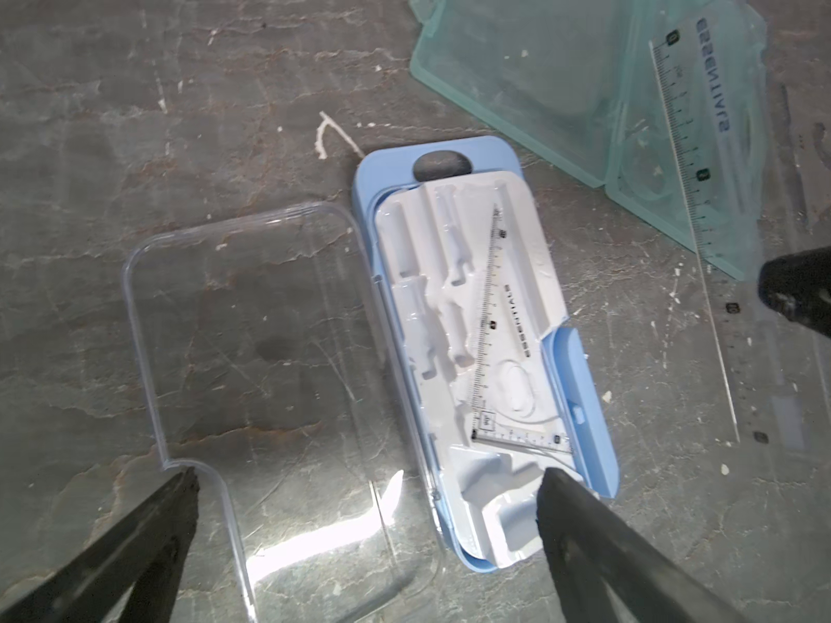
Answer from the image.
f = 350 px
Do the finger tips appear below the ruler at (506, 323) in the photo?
Yes.
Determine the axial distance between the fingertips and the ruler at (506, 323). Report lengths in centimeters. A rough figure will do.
The ruler at (506, 323): 9 centimeters.
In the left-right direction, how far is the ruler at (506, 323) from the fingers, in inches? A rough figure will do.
3 inches to the right.
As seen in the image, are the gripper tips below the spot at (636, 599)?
No.
